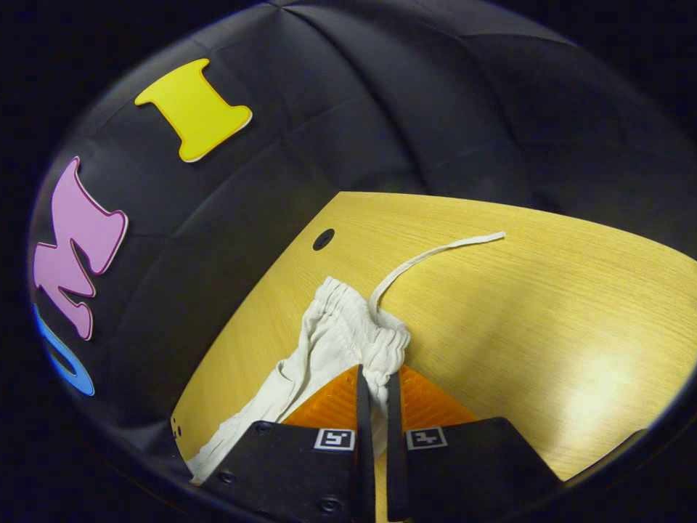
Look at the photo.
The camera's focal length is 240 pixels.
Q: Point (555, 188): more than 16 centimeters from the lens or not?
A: yes
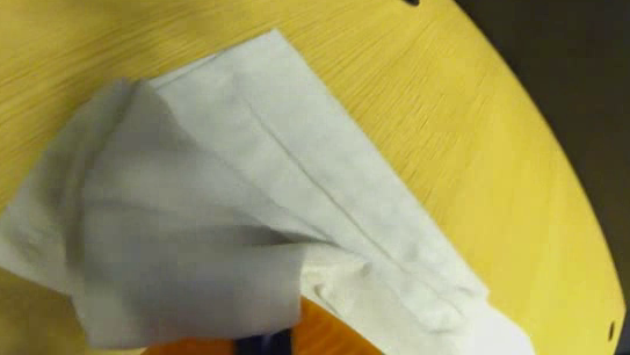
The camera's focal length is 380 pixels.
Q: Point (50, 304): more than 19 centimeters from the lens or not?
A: no
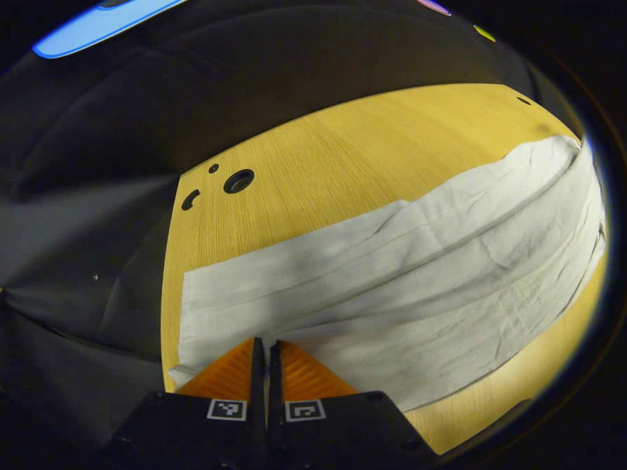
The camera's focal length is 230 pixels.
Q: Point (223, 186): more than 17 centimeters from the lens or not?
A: yes
